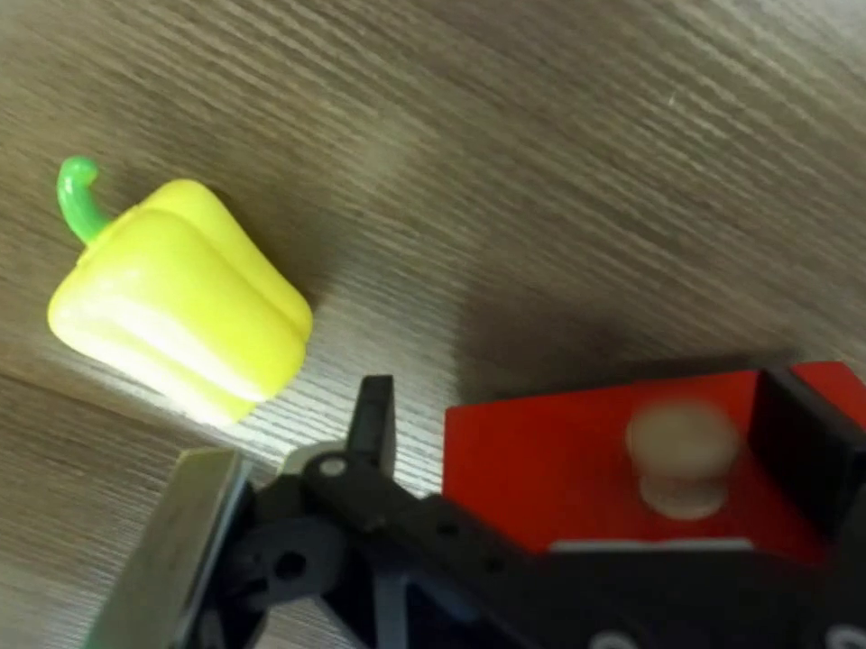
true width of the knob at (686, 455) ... 24 mm
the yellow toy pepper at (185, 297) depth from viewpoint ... 158 mm
